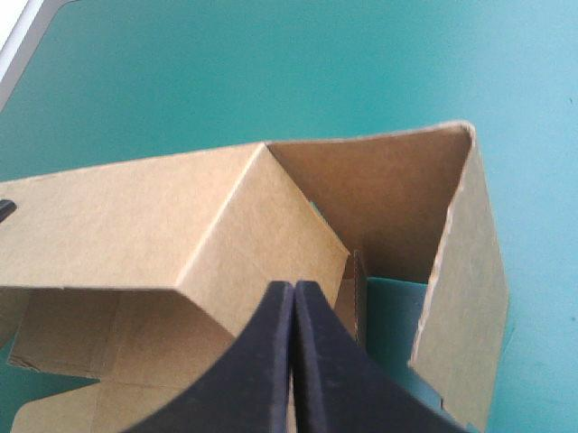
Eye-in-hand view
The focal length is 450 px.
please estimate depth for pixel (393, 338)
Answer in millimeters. 350 mm.
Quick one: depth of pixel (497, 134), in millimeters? 380 mm.
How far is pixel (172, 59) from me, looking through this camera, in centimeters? 62.8 cm.
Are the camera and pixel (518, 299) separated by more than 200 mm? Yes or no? Yes.
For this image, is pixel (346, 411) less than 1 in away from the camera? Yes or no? No.
